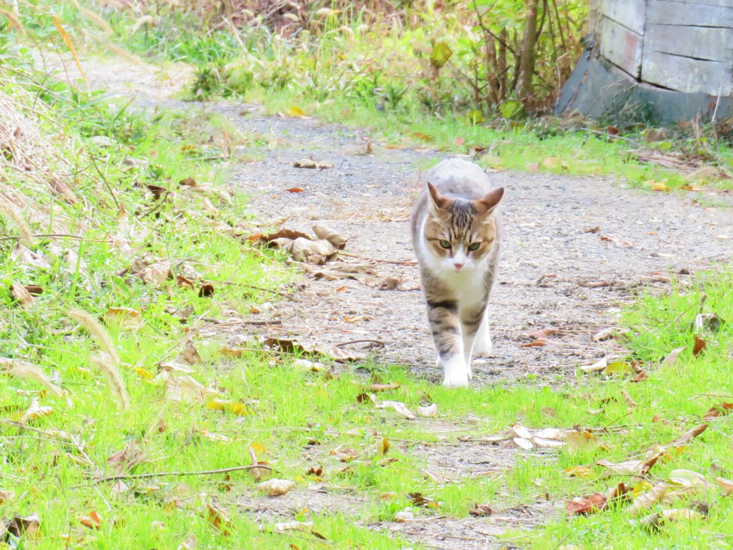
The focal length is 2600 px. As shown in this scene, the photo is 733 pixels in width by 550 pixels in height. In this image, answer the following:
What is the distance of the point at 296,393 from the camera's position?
34.1ft

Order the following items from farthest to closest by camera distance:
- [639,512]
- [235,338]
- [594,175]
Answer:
[594,175], [235,338], [639,512]

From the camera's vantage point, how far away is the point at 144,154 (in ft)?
55.9

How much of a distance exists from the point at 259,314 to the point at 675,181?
7234mm

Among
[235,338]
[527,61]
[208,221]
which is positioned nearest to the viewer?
[235,338]

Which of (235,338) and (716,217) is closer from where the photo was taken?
(235,338)

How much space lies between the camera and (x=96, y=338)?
886cm

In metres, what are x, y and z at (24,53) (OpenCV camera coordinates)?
(-2.19, -1.42, 16.78)

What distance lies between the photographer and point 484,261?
11919 mm

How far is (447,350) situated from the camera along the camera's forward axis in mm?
11343

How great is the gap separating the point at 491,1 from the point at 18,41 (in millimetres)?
9471

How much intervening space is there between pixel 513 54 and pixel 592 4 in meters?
1.34

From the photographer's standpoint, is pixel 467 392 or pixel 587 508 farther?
pixel 467 392

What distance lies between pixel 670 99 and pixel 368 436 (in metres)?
14.2

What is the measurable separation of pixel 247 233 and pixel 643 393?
5.61 m

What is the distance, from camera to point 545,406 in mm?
10239

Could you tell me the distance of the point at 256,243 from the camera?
15.2 m

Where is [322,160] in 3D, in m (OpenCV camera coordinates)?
(-0.36, -0.94, 21.42)

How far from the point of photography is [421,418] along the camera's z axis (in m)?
10.2

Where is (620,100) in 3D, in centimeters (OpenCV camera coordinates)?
(237, -162, 2419)

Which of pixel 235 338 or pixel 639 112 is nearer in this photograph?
pixel 235 338

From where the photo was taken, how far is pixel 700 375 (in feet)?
34.2

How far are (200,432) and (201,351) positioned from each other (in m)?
2.33
